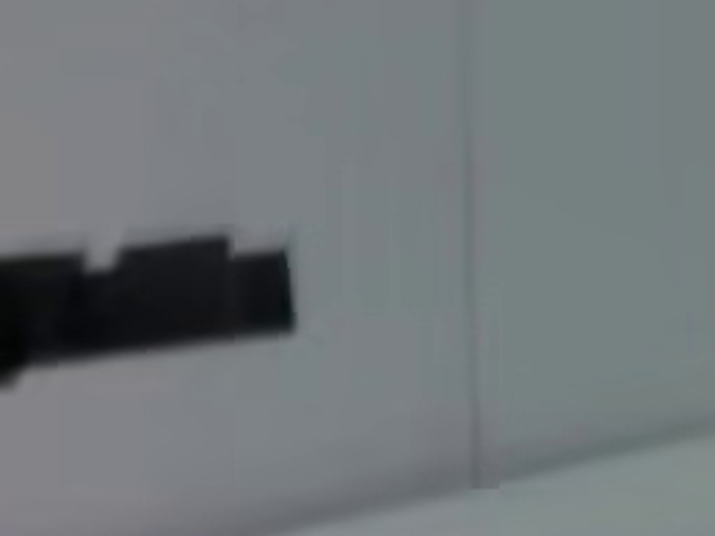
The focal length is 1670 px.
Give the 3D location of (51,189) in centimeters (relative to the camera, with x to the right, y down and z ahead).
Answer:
(-14.9, -3.9, 84.2)

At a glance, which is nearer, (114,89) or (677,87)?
(114,89)

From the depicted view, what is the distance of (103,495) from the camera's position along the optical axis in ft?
2.864

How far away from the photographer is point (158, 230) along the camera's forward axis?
2.880 ft

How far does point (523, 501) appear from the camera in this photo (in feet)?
3.179

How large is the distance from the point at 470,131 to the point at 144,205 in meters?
0.221

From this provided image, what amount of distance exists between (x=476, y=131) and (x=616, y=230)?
13.5 centimetres

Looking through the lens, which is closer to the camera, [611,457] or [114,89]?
[114,89]

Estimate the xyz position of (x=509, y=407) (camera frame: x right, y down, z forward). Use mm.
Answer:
(94, 87, 1031)

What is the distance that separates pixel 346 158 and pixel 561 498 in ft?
0.762

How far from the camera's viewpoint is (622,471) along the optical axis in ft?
3.384

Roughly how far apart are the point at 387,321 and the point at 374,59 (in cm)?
15.1

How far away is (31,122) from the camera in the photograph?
32.82 inches

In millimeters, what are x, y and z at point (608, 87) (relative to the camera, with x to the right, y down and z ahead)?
(161, -116, 1063)

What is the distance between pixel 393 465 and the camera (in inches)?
38.65

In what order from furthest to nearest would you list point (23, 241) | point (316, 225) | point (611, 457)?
point (611, 457) → point (316, 225) → point (23, 241)

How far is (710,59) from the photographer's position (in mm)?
1117

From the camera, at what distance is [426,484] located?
39.22 inches

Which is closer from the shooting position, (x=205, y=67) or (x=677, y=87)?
(x=205, y=67)

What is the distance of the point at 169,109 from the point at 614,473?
0.361m

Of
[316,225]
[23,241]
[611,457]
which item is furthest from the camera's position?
[611,457]

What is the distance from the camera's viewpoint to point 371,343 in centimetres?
96.6

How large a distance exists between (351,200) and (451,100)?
0.092 m
